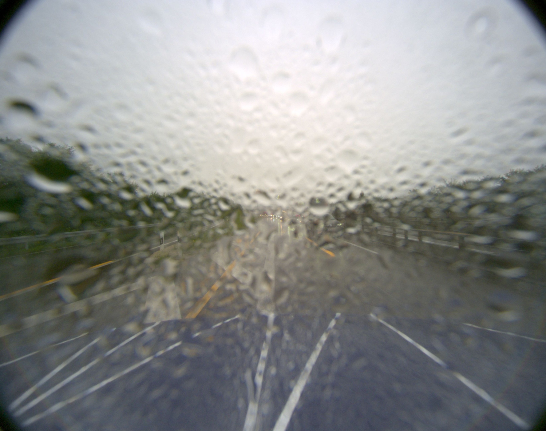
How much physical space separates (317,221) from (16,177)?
19.6 meters

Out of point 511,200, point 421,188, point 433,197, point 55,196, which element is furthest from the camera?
point 421,188

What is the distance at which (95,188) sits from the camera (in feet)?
59.5

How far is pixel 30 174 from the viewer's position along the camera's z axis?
13435 millimetres

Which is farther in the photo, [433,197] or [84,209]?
[433,197]

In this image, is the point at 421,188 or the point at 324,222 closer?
the point at 324,222

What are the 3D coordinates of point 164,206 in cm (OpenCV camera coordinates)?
(-2052, -217, 3600)

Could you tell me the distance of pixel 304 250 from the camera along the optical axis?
8.64 meters

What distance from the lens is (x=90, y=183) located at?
17.9 metres

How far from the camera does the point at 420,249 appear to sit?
22.5 feet

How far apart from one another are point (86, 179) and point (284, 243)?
20.5m

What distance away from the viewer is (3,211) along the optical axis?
37.1ft

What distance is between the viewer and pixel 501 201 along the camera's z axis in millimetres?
32307

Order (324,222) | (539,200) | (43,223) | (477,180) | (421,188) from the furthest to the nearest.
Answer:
(421,188) → (477,180) → (539,200) → (43,223) → (324,222)

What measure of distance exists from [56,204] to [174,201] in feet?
102

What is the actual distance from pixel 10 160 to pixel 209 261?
1674cm

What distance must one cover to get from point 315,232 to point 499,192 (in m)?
44.2

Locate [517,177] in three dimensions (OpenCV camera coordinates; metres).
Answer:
(38.95, -6.41, 30.69)

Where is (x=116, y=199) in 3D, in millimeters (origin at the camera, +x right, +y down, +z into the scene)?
(-17918, -2051, 21750)

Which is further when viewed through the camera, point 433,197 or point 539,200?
point 433,197

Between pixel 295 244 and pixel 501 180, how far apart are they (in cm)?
4510

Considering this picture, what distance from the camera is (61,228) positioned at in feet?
56.3

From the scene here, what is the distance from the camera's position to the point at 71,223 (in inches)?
594
